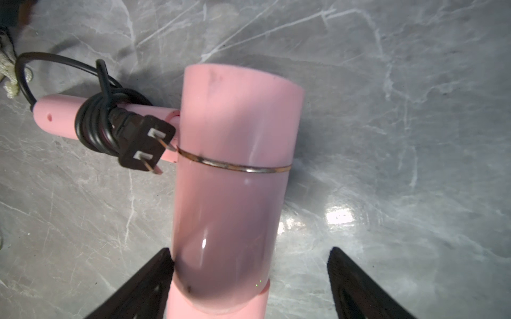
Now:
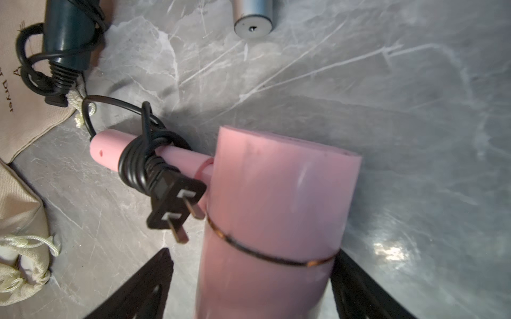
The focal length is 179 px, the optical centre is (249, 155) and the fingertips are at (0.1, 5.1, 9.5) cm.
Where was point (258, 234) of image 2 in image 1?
[225, 150]
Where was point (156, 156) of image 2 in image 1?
[120, 108]
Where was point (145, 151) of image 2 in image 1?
[106, 104]
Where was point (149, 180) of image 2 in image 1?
[115, 129]
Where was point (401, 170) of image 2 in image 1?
[337, 114]
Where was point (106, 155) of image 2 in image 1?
[57, 119]
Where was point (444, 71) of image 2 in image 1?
[364, 32]
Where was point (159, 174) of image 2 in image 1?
[126, 120]
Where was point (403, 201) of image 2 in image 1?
[339, 137]
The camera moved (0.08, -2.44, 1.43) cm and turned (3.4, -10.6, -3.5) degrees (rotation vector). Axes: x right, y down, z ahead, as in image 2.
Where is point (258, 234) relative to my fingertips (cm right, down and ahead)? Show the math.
In image 1: (225, 150)
Lens distortion: small, but non-square pixels can throw off triangulation
Estimated depth ≈ 6.4 cm
Right of the camera ≈ 0.3 cm
Down from the camera ≈ 2.6 cm
Offset = (right, down, depth) - fingertips = (0.3, 2.6, 6.4) - (0.1, 5.1, 9.5) = (0.2, -2.5, -3.1) cm
Would closing now pinch that exact spot? no
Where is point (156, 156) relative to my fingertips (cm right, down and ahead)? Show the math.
In image 1: (120, 108)
Lens distortion: small, but non-square pixels can throw off triangulation
Estimated depth ≈ 10.8 cm
Right of the camera = (x - centre x) · depth / focal length = (156 - 249) · 10.8 / 179 = -5.6 cm
Down from the camera = (y - centre y) · depth / focal length = (156 - 155) · 10.8 / 179 = 0.1 cm
Offset = (right, down, depth) - fingertips = (-5.6, 0.1, 10.8) - (0.1, 5.1, 9.5) = (-5.7, -5.0, 1.3) cm
Would closing now pinch that exact spot? no
